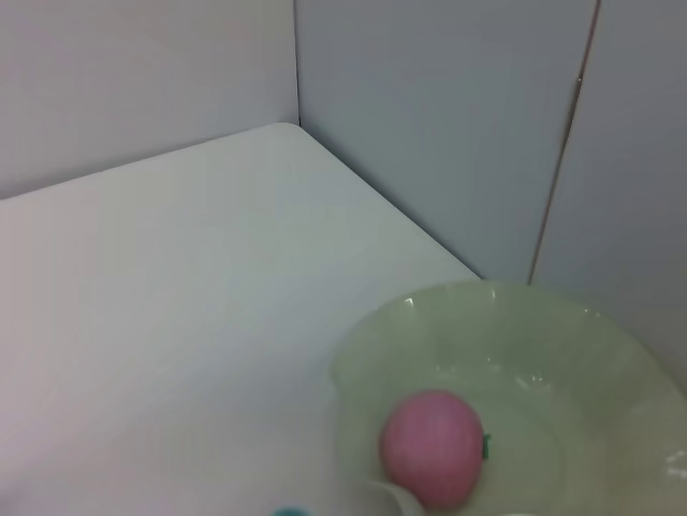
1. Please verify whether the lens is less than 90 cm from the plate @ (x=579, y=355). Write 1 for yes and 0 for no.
1
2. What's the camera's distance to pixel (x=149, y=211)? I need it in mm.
approximately 641 mm
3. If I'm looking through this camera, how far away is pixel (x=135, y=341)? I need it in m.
approximately 0.510 m
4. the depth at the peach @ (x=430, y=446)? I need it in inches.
approximately 14.6 in
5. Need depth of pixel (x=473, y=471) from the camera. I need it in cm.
approximately 37.7 cm
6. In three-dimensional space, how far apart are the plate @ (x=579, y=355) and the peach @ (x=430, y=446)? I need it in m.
approximately 0.145 m
